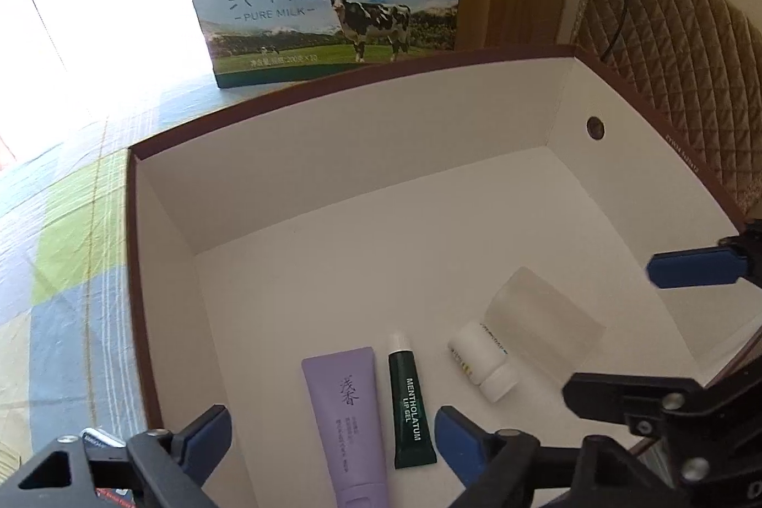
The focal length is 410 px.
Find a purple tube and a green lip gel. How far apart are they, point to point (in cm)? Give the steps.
Purple tube: pixel (340, 381), depth: about 24.6 cm
Green lip gel: pixel (413, 450), depth: about 22.8 cm
Gap in the image plane: about 5.8 cm
Depth gap = 24.6 - 22.8 = 1.8 cm
Straight-line distance = sqrt(gap in the image plane^2 + depth gap^2) = sqrt(5.8^2 + 1.8^2) = 6.1 cm
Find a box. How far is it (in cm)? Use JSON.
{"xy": [273, 20], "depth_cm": 34.6}
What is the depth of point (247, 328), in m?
0.278
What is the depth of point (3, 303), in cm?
31.6
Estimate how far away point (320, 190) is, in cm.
30.1
